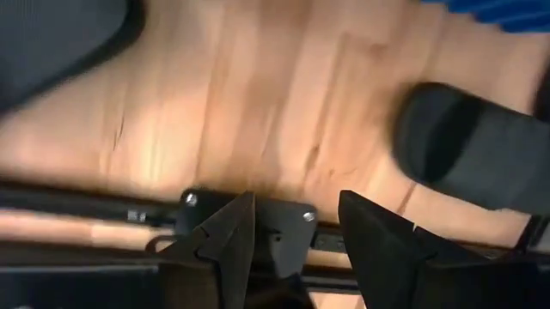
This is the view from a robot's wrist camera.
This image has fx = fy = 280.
Counting only the direction the gripper points, the black slide at (473, 146) is ahead of the jaw tips by 14.9 cm.
To reach the black slide at (473, 146), the hand has to go right.
